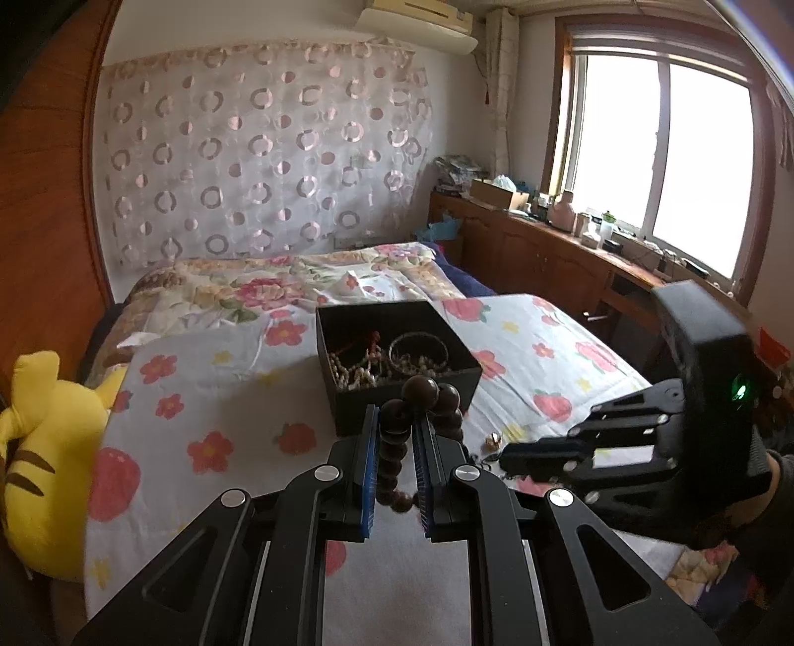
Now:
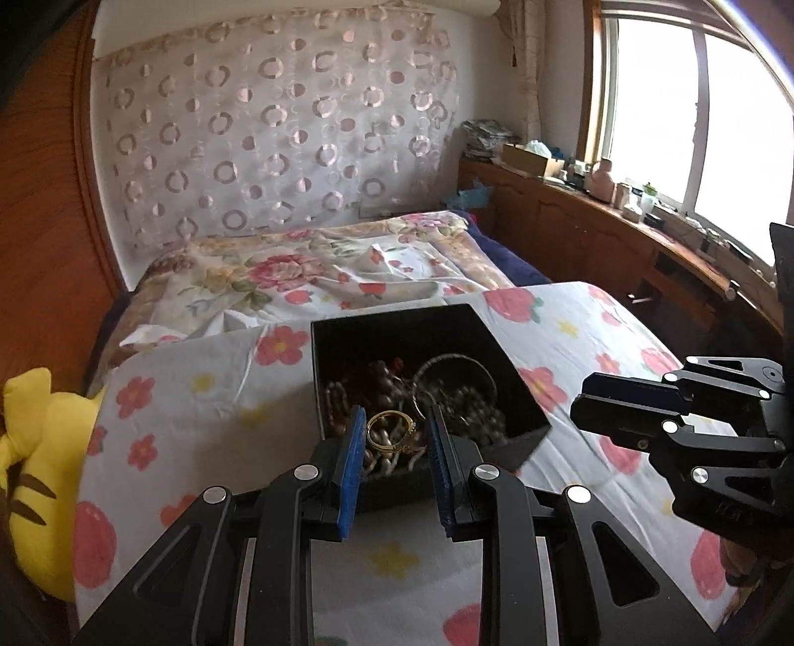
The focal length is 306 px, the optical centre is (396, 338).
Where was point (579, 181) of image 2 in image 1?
[543, 212]
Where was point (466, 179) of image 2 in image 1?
[436, 212]
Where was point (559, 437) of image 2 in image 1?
[498, 393]
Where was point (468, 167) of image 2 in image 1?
[439, 201]
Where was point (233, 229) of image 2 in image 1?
[216, 253]
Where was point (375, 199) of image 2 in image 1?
[350, 230]
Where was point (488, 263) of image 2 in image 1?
[452, 289]
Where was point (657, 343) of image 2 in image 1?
[593, 339]
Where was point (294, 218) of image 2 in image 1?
[273, 246]
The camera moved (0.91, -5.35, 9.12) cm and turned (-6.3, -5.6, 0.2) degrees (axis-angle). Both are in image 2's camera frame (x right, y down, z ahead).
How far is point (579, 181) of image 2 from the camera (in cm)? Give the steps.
Same point in image 1: (543, 212)
Lens distortion: too large to triangulate
Depth ≈ 138.2 cm
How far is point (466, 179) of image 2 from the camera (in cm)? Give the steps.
Same point in image 1: (436, 212)
Lens distortion: too large to triangulate
Depth ≈ 191.6 cm
